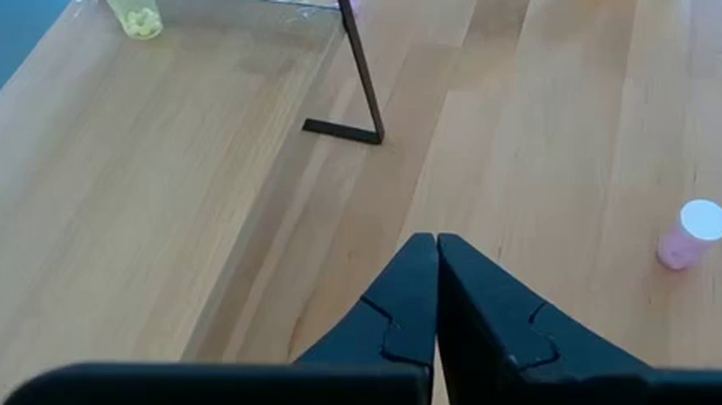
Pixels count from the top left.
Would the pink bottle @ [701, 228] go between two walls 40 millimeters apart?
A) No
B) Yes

B)

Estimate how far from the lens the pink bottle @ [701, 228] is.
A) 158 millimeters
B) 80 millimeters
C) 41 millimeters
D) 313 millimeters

D)

